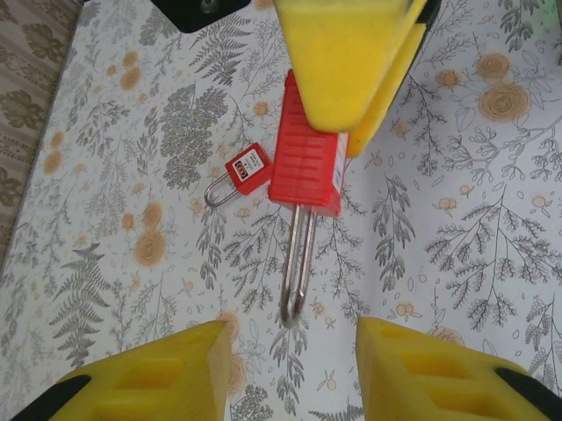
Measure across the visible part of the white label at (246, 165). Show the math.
Physical span ≈ 3.0 cm
Opposite edges: (236, 173), (259, 157)
Span in the image = √((259 − 236)² + (173 − 157)²) = 28 px
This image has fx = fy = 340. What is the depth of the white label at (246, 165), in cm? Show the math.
Depth = focal length × physical span ÷ span in the image = 340 × 3.0 ÷ 28 = 36.4 cm
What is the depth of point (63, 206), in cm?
49.3
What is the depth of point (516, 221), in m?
0.276
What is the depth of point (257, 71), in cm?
42.9
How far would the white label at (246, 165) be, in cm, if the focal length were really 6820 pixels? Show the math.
Depth = focal length × physical span ÷ span in the image = 6820 × 3.0 ÷ 28 = 730.7 cm
